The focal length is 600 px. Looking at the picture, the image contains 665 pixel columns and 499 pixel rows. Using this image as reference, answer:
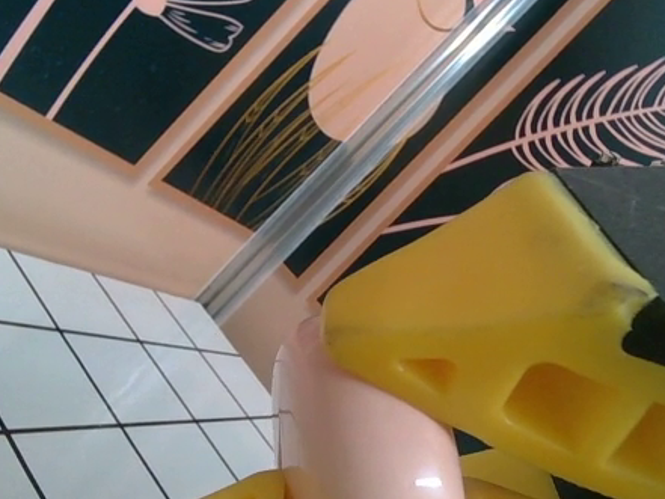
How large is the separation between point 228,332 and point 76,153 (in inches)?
14.79

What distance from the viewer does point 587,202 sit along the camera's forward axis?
0.076 meters

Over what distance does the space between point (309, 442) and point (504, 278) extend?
0.103 ft

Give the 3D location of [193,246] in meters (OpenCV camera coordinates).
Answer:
(-0.174, -0.003, 0.765)

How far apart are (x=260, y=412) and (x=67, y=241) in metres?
0.269

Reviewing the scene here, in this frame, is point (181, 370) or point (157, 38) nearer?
point (157, 38)

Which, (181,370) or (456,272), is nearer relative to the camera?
(456,272)

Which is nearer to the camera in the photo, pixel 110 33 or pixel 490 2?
pixel 110 33

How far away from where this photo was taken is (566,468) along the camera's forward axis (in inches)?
2.67

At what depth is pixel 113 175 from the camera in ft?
1.971

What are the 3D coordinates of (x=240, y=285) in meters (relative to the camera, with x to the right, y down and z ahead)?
(-0.128, 0.052, 0.844)

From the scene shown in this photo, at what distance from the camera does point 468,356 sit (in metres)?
0.067

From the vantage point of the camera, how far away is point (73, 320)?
20.47 inches

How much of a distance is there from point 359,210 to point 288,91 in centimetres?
21.2

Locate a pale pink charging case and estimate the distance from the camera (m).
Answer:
(365, 453), 0.070 m

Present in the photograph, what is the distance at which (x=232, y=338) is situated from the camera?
33.54 inches

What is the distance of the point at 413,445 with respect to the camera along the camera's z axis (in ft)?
0.233

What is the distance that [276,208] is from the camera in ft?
2.729
